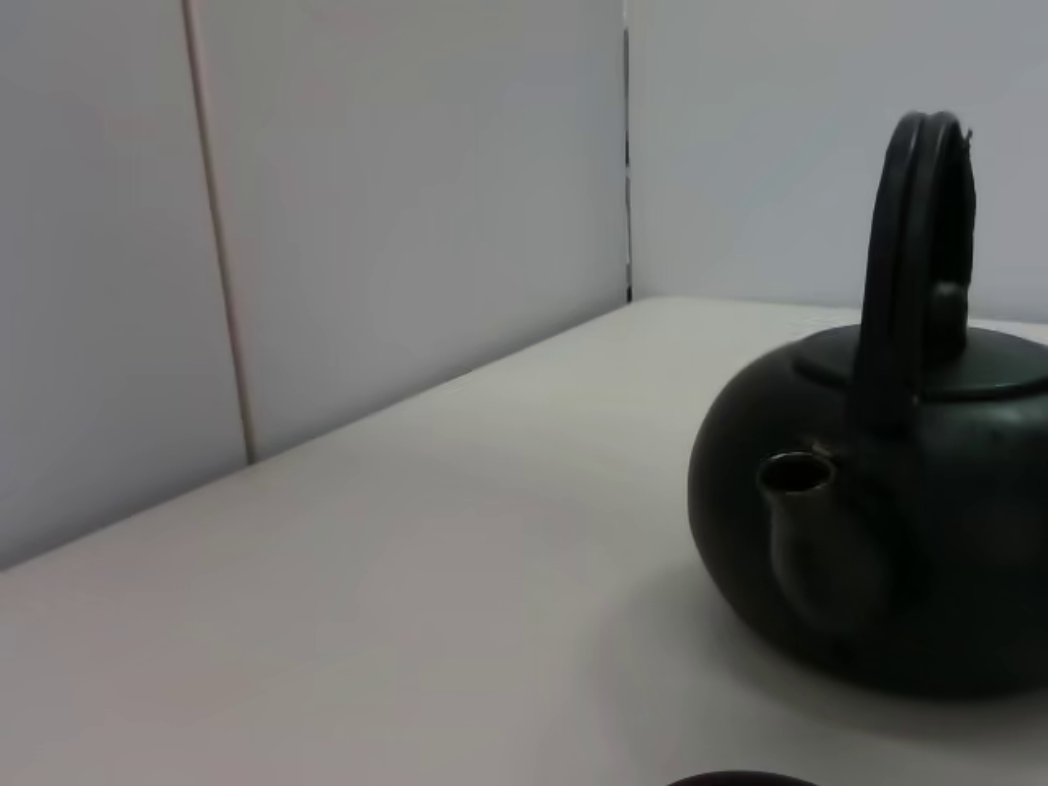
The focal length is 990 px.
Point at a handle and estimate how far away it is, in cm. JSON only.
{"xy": [919, 266], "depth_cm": 24.8}
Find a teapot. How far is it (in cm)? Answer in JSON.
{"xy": [868, 474], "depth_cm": 24.8}
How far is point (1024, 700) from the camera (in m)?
0.275
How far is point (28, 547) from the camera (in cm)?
40.2
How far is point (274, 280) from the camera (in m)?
0.486
